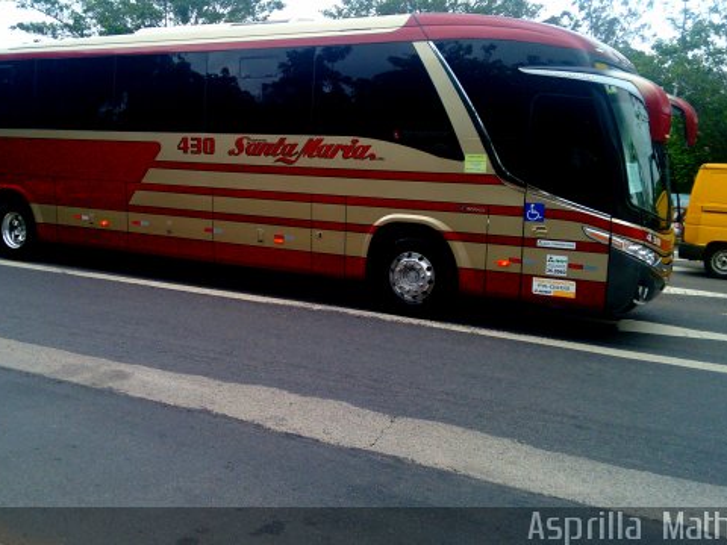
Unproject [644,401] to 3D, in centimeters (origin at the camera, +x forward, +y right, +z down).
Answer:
(587, 231, 107)

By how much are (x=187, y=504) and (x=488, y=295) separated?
5379mm

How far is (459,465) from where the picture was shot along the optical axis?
439 centimetres

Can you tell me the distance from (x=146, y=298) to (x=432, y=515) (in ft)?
20.9

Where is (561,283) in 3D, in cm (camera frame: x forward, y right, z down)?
(799, 222, 13)

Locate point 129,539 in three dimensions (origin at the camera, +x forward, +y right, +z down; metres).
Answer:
(3.35, -1.15, 1.31)

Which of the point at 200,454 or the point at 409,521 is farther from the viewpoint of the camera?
the point at 200,454

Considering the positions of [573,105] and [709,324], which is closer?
[573,105]

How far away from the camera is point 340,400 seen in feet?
17.9

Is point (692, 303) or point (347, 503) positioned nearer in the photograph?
point (347, 503)

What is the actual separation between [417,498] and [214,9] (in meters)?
34.7

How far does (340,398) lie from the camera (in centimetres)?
550

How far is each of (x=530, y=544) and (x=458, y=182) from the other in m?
5.40

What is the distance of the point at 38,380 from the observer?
18.2 ft

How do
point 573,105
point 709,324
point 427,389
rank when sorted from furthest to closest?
point 709,324 > point 573,105 > point 427,389

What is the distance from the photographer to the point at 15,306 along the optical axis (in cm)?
822

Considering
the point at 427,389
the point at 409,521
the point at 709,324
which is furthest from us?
the point at 709,324

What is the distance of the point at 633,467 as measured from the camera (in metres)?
4.52

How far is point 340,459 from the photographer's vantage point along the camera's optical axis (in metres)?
4.39

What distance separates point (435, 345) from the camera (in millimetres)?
7319

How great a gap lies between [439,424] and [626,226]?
3812 mm

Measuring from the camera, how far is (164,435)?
4601mm

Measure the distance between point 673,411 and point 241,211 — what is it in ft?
20.5
